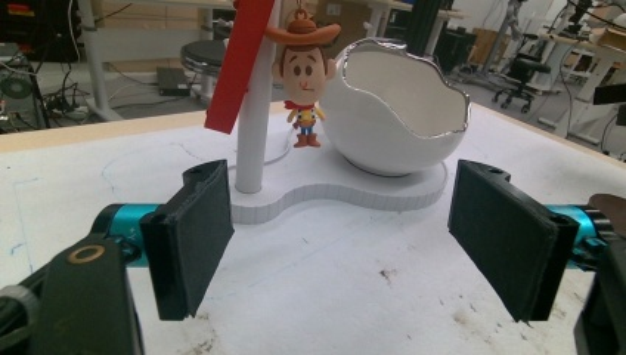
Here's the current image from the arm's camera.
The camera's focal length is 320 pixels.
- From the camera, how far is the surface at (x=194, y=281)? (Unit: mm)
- approx. 76 millimetres
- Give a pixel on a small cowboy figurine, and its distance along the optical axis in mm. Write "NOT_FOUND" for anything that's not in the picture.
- (x=306, y=82), 180 millimetres
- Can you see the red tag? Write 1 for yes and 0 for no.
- 1
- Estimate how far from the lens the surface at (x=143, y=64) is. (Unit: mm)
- approx. 2156 millimetres
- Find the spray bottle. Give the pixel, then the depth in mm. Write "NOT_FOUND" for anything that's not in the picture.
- NOT_FOUND
